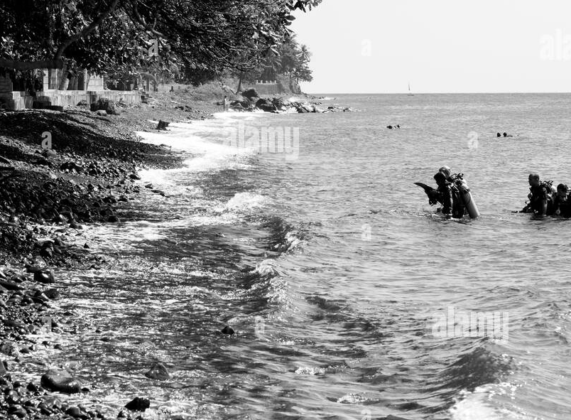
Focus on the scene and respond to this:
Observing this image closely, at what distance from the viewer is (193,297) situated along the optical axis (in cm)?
1417

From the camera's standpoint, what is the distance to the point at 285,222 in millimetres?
24061

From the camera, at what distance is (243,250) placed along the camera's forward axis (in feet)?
62.9

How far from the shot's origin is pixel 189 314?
514 inches

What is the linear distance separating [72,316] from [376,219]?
15.7 m

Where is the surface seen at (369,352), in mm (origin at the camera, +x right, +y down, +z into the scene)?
(1182, 2006, 12274)

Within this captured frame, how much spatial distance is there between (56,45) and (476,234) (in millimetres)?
16211

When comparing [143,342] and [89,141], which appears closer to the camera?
[143,342]

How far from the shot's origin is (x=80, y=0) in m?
25.0

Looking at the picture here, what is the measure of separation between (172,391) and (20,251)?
6.27m

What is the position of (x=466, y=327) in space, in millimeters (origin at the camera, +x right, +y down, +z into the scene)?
(2881, 1870, 13890)

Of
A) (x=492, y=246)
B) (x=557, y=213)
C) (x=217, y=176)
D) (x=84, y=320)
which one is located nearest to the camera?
(x=84, y=320)

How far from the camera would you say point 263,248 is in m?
19.9

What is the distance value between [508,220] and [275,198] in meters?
8.05

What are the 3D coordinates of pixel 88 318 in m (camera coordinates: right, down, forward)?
(-2.76, 1.52, 12.06)

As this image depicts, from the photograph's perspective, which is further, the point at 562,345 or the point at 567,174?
the point at 567,174

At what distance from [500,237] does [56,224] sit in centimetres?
1219

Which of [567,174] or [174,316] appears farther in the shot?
[567,174]

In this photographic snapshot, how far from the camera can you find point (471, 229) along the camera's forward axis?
25.2m

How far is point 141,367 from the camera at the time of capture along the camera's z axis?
1033 centimetres

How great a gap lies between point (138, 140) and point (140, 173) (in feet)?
40.7

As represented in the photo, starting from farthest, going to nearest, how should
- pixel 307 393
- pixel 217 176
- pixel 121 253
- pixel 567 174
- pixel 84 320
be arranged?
1. pixel 567 174
2. pixel 217 176
3. pixel 121 253
4. pixel 84 320
5. pixel 307 393

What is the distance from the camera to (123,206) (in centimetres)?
2287
